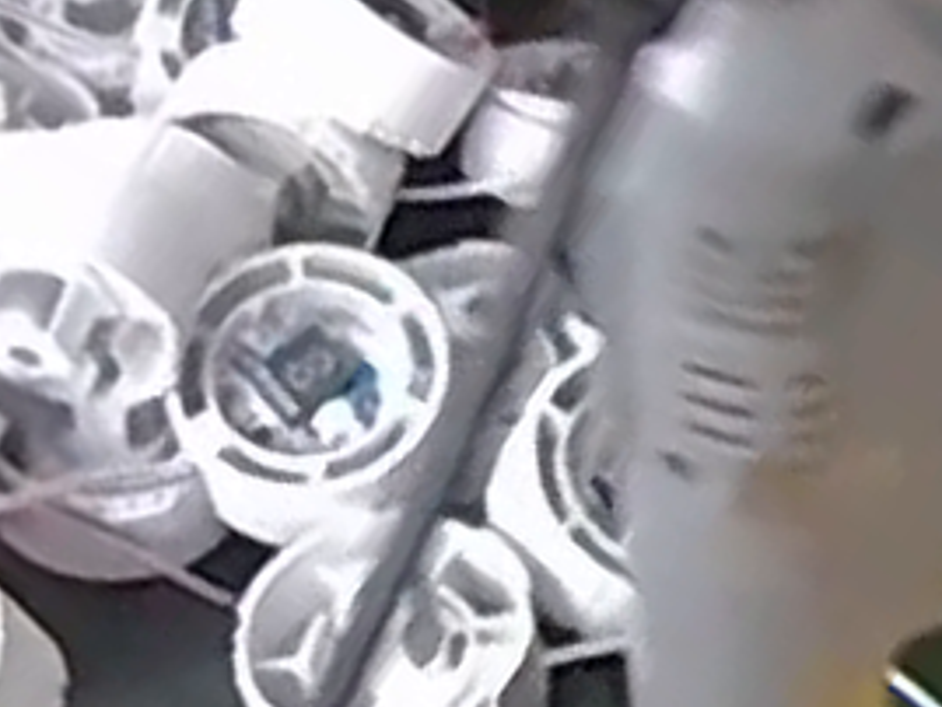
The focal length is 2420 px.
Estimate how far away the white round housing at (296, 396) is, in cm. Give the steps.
Opposite edges: (281, 245), (281, 548)
Physical span ~ 5.9 cm
Span in pixels = 548 - 245 = 303 px
Depth = focal length * physical span / span in pixels = 2420 * 5.9 / 303 = 47.1 cm
